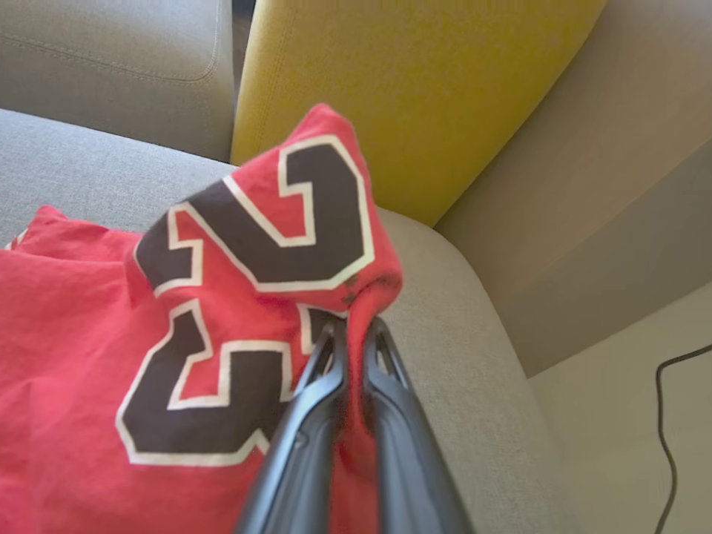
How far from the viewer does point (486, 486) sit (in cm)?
24.1

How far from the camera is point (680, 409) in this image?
433 mm

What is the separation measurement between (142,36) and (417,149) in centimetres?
38.7

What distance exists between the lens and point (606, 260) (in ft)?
1.24

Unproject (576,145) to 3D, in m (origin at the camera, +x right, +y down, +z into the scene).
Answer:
(0.216, -0.118, 0.361)

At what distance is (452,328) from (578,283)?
0.17 metres

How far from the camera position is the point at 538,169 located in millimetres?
396

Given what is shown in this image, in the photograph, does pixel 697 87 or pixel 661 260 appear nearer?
pixel 697 87

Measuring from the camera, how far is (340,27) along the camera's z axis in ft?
1.14

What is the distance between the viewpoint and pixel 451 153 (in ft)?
1.46

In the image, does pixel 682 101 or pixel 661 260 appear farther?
pixel 661 260

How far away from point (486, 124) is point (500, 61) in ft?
0.22

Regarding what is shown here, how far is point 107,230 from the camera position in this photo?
0.23 m

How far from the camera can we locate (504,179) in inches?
17.18

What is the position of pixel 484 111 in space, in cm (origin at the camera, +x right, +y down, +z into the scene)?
(14.2, -17.0, 40.6)

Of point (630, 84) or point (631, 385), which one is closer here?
point (630, 84)

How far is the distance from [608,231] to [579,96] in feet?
0.45
